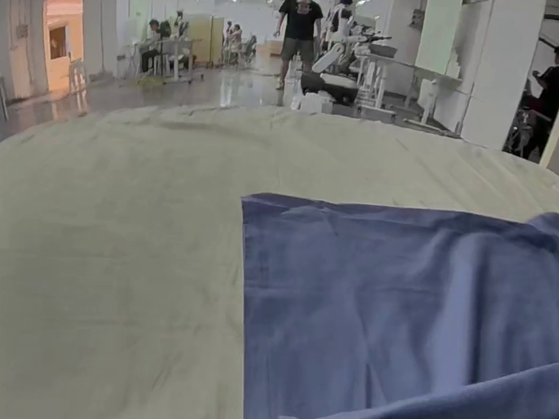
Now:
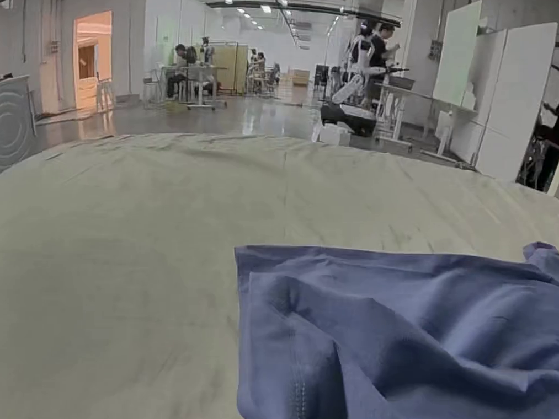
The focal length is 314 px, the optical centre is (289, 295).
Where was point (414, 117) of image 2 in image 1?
[396, 86]
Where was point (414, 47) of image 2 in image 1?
[395, 15]
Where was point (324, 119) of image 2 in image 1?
[304, 88]
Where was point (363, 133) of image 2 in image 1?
[345, 101]
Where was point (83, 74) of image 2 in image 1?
[54, 55]
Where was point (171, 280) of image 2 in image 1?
[156, 269]
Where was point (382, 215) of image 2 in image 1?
[382, 185]
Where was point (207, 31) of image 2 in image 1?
[181, 5]
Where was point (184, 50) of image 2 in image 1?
[158, 25]
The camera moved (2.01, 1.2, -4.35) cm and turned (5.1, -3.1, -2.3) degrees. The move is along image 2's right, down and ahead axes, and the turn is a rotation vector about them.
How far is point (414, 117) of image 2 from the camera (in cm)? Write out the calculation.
Same point in image 1: (396, 86)
Lens distortion: too large to triangulate
Depth by eye ≈ 466.5 cm
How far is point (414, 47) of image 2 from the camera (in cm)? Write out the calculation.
Same point in image 1: (395, 15)
Lens distortion: too large to triangulate
Depth by eye ≈ 401.4 cm
